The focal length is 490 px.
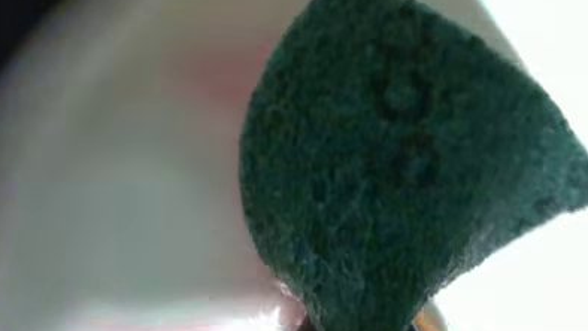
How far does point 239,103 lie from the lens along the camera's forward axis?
3.81 inches

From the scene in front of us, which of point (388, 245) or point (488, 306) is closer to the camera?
point (388, 245)

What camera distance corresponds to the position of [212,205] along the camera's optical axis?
0.100 metres

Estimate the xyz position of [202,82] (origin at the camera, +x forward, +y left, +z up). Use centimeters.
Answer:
(9.6, 1.7, 1.6)

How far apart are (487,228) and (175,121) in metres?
0.061

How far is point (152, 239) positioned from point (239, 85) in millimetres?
35

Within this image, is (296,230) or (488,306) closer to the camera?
(296,230)

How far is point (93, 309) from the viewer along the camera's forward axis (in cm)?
10.3

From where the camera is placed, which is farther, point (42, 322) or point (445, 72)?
point (42, 322)

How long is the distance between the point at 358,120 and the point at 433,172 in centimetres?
1.4

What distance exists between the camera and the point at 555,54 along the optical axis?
0.106 meters

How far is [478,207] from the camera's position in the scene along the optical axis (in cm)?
7.2

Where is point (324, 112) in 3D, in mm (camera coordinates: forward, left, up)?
(74, -5, 8)

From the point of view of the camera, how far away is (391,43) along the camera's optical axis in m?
0.071

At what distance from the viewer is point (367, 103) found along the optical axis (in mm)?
72

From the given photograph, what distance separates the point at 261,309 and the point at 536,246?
0.070 m

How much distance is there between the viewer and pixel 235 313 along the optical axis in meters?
0.103

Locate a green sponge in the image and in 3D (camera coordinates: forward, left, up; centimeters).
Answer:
(396, 164), at (7.2, -1.5, 0.0)
